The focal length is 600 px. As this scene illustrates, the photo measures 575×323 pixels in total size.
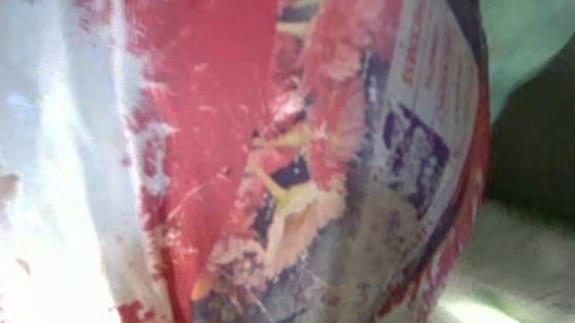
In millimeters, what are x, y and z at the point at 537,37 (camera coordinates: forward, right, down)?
(188, 74, -37)

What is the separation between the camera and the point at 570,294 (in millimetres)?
172

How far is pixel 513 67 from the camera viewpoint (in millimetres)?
192

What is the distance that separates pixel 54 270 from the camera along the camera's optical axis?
0.103 metres

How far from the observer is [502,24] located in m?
0.182

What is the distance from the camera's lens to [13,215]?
10.6 cm

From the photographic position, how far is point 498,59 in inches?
7.38

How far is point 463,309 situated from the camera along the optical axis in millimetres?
179

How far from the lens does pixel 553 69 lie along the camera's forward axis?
7.91 inches

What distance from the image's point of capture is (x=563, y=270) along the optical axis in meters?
0.177

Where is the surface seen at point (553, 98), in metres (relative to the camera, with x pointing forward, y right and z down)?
(0.203, 0.086, -0.020)
